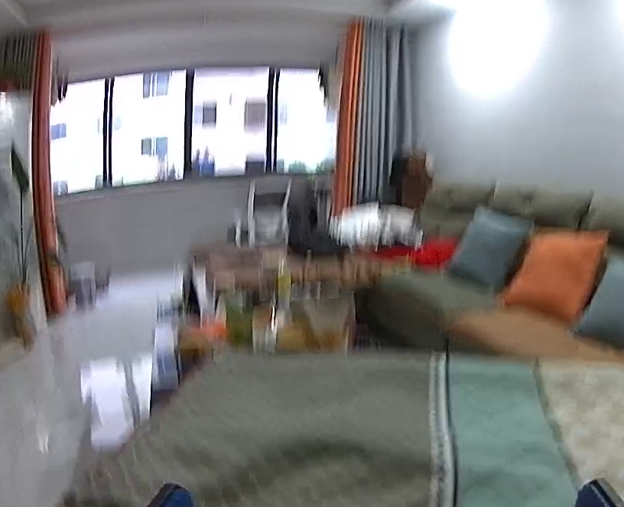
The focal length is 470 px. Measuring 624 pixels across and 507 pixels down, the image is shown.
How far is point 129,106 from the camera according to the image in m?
4.509

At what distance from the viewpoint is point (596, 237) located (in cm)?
160.5

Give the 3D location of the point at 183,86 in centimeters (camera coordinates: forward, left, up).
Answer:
(463.8, 137.4, 178.7)

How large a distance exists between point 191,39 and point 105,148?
4.484 feet

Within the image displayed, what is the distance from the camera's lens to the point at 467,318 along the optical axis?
163.0 centimetres

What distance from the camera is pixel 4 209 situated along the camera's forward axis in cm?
269.7

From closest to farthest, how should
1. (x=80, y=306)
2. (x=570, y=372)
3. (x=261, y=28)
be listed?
(x=570, y=372) → (x=80, y=306) → (x=261, y=28)

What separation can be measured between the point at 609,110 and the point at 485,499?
228.9cm

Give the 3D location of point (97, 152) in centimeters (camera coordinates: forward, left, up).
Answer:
(447.3, 223.0, 112.6)

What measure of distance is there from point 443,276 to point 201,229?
2.944 meters

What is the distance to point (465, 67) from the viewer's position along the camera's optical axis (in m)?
3.078

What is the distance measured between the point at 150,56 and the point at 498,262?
4034 millimetres

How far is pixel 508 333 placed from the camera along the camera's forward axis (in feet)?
4.799

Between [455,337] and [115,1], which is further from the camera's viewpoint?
[115,1]

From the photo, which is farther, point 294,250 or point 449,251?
point 294,250

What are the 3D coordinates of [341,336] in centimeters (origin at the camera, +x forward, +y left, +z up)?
(117.3, -7.4, -20.7)

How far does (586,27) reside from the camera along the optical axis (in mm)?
1976

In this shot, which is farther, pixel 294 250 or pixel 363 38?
pixel 363 38

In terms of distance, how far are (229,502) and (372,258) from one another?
7.970ft

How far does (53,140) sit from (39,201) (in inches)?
62.31

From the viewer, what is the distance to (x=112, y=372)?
7.096ft

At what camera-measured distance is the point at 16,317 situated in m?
2.686

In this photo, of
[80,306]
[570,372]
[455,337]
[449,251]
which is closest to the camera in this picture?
[570,372]
